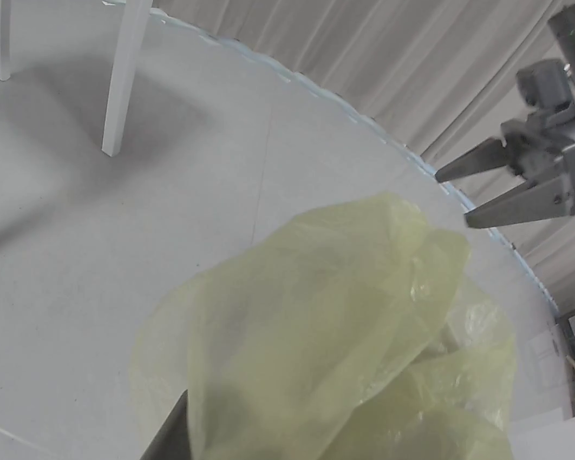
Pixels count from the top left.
(1) Would you say the point at (337, 128) is behind the point at (106, 428), depth-wise, from the camera's view? Format: JSON
Solution: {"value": true}
(2) Tell which is farther away: the point at (134, 275) or the point at (256, 195). Format: JSON
Solution: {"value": "point at (256, 195)"}
(3) For the log: distance between the point at (134, 275) and the point at (326, 89), in centimeters? Format: JSON
Solution: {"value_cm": 131.8}
(4) What depth would a depth sensor at the camera report for the point at (117, 314), in centimeters? Format: JSON
Solution: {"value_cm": 29.6}
